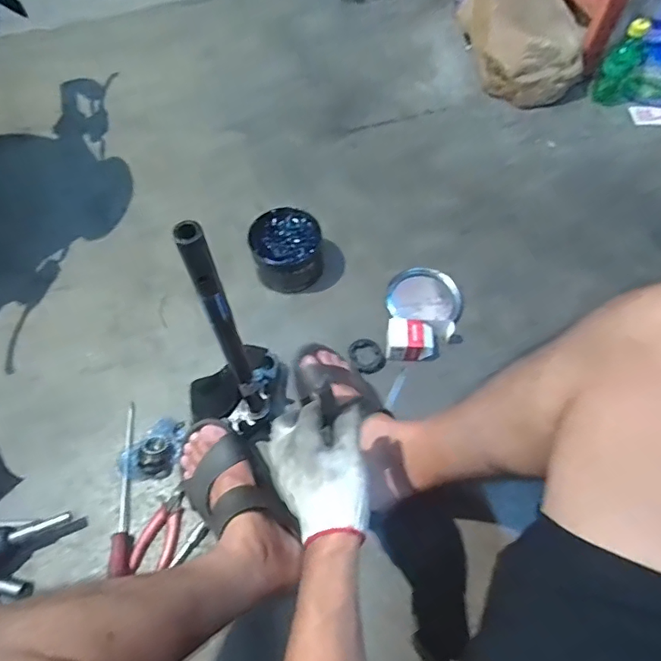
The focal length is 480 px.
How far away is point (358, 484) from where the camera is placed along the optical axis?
421 millimetres

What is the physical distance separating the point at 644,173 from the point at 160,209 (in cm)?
102.3

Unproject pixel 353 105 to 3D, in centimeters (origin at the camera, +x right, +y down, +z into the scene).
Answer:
(5.5, -55.3, 119.5)

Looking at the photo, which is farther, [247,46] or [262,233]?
[247,46]

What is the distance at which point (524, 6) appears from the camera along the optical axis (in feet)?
3.77

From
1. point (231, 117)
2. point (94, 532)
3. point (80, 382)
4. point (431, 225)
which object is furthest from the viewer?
point (231, 117)

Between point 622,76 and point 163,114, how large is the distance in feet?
3.60

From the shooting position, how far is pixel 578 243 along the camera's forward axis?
886mm

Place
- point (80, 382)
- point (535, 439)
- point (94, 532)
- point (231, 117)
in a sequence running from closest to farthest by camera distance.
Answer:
1. point (535, 439)
2. point (94, 532)
3. point (80, 382)
4. point (231, 117)

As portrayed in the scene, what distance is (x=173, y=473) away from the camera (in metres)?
0.72

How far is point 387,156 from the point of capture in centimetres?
108.6

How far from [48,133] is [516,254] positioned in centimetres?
111.2

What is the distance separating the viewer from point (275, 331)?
87.8 cm

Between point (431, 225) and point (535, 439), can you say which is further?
point (431, 225)

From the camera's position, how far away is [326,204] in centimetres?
109.5

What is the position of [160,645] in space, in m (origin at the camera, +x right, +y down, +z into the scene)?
(-0.139, 0.257, 0.391)

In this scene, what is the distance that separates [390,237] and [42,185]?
79.0cm

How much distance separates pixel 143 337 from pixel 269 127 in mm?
639

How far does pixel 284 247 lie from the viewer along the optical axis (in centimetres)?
85.1

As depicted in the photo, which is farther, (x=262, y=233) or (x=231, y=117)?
(x=231, y=117)

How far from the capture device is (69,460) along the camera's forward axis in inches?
29.31

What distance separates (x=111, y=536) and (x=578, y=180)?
1100mm

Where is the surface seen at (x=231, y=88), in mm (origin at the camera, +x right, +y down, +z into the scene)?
(-260, -636, 1264)
